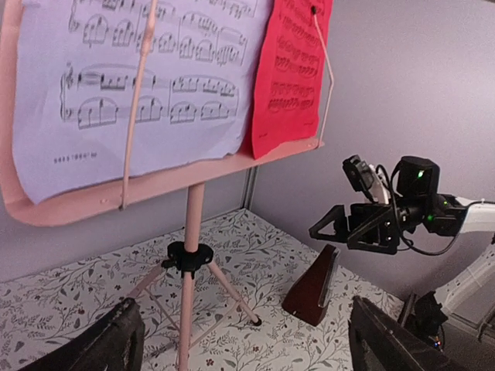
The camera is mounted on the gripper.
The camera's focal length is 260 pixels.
### I need to know which of the red page and the pink tripod music stand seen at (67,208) is closer to the gripper fingertips.
the pink tripod music stand

